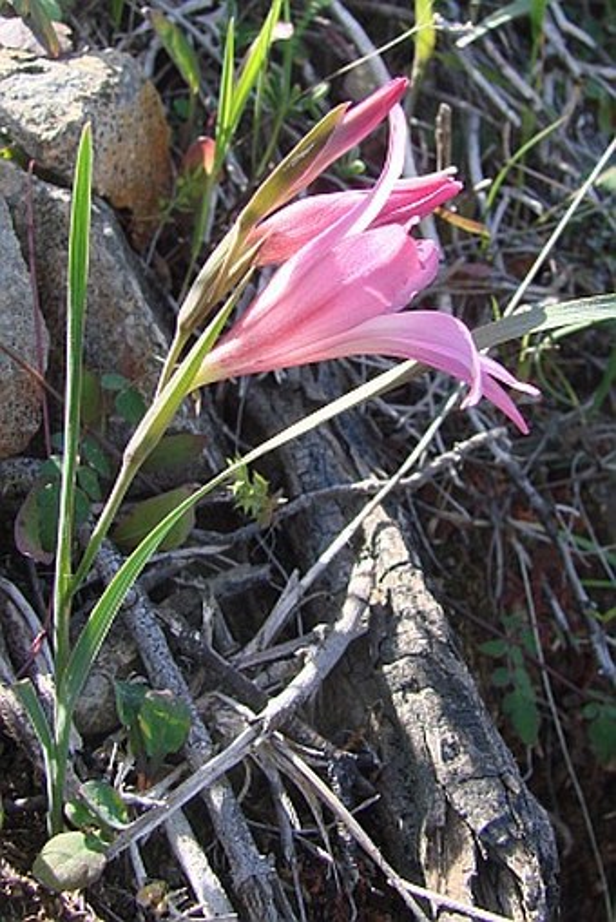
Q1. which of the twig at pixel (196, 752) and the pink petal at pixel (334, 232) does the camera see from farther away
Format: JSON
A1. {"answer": "twig"}

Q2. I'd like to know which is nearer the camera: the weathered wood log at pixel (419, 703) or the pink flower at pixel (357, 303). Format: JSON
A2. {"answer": "pink flower"}

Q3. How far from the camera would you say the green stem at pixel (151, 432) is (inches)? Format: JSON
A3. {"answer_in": 18.6}

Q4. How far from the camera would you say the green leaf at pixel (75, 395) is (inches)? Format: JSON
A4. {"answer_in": 19.1}

